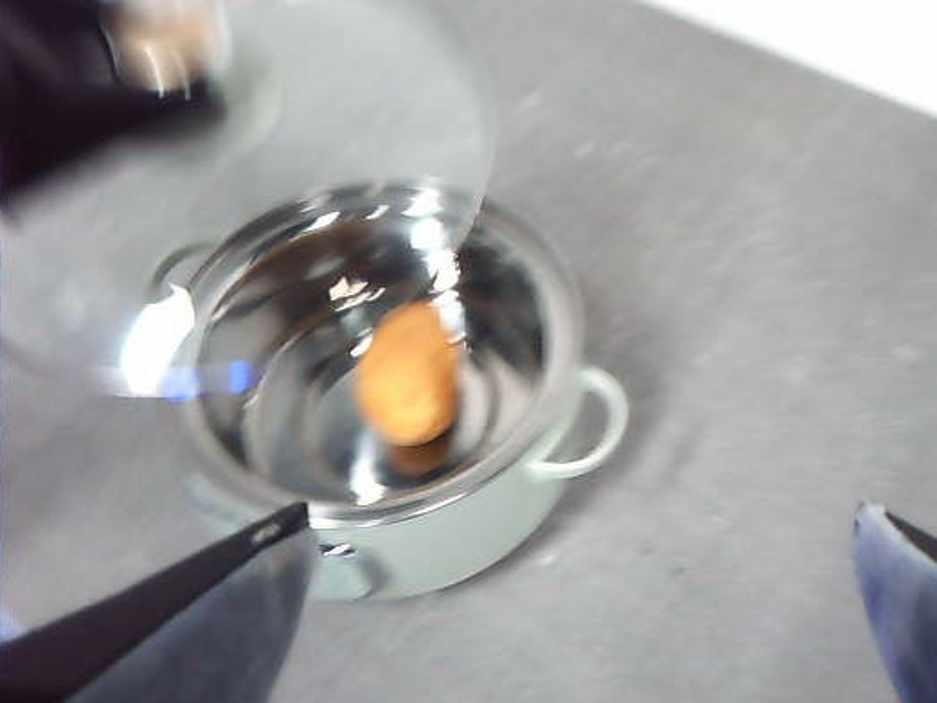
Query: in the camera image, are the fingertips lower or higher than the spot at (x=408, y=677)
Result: higher
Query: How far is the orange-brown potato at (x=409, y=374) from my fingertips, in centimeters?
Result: 36.9 cm
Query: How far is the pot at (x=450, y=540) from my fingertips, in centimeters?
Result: 33.4 cm
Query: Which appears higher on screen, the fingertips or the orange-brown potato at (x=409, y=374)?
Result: the orange-brown potato at (x=409, y=374)
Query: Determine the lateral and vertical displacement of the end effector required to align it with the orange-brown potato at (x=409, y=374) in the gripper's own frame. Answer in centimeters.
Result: left by 10.7 cm; down by 10.9 cm
